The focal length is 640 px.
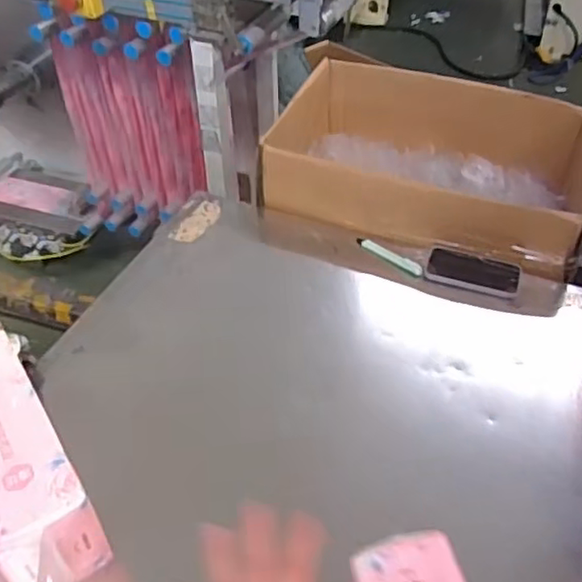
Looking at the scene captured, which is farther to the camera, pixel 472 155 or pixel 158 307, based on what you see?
pixel 472 155

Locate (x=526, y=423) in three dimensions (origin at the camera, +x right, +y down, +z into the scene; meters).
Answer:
(0.295, 0.166, 0.774)

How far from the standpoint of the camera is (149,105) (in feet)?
5.79

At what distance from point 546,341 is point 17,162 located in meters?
2.19

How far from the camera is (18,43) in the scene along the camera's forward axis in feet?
6.93

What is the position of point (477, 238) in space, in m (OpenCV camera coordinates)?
(0.313, -0.088, 1.036)

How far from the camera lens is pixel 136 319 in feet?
3.10

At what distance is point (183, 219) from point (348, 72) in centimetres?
53.9

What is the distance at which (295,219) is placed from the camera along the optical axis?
3.772 ft

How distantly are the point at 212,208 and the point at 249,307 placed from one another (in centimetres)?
26.2

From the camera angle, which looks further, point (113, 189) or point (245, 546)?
point (113, 189)

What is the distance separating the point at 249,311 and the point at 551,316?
463mm

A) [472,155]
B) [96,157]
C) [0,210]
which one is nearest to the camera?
[472,155]

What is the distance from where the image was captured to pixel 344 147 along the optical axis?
1367mm

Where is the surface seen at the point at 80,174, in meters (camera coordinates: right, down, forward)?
(-0.762, -0.427, 2.404)

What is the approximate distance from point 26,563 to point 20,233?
1805mm

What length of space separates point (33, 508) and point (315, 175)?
2.276 feet

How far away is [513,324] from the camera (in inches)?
37.26

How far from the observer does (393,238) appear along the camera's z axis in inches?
42.46

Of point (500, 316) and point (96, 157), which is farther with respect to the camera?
point (96, 157)

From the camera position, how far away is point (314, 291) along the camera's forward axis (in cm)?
97.0

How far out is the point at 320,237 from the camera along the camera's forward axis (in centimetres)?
110.5

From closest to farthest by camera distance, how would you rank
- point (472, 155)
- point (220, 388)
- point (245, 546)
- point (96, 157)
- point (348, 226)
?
point (245, 546) → point (220, 388) → point (348, 226) → point (472, 155) → point (96, 157)
